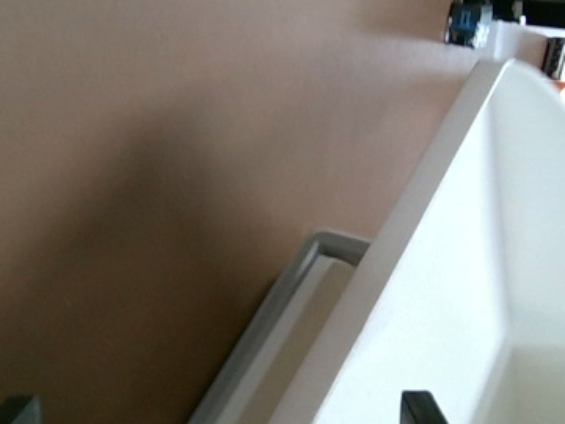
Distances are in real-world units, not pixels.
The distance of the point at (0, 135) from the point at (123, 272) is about 100 mm.
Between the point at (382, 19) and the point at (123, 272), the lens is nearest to the point at (123, 272).
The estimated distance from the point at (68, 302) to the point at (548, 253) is 248 mm.
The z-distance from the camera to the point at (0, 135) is 228 mm.
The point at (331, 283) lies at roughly 424 mm from the camera.
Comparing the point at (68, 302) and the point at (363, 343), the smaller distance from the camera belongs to the point at (363, 343).
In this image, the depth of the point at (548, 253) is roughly 332 mm.
